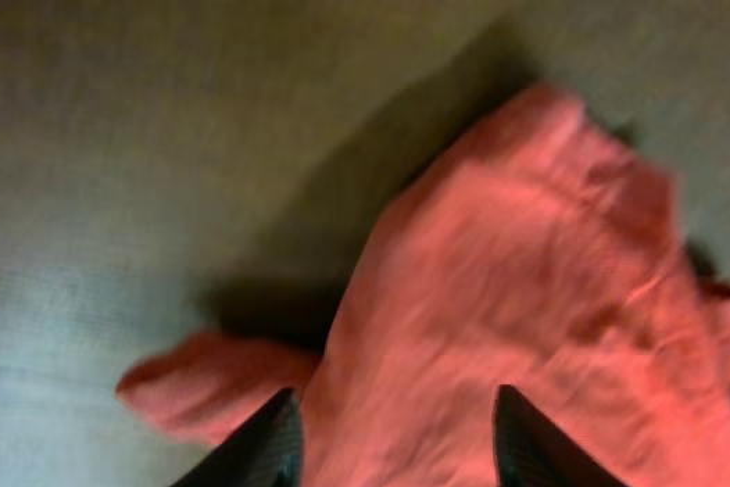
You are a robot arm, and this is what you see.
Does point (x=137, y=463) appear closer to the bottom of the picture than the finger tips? Yes.
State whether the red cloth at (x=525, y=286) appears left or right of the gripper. Right.
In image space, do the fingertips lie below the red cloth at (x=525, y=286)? Yes.
